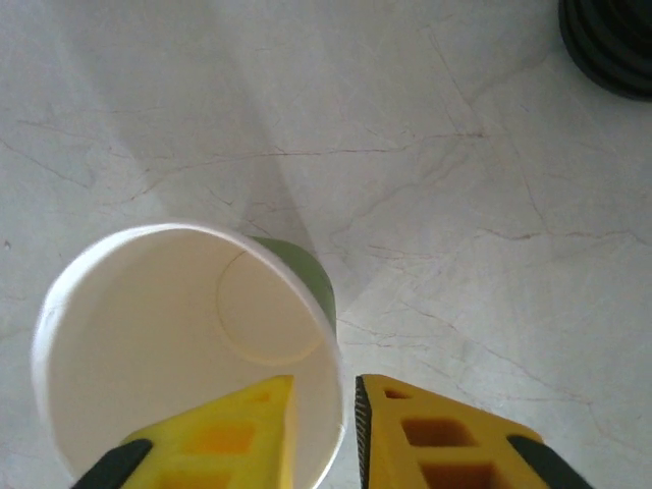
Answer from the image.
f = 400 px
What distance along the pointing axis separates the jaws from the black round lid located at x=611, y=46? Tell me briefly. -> It's 109 millimeters.
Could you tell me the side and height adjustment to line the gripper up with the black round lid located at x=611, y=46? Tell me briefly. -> Just 113 millimeters to the right and 74 millimeters up.
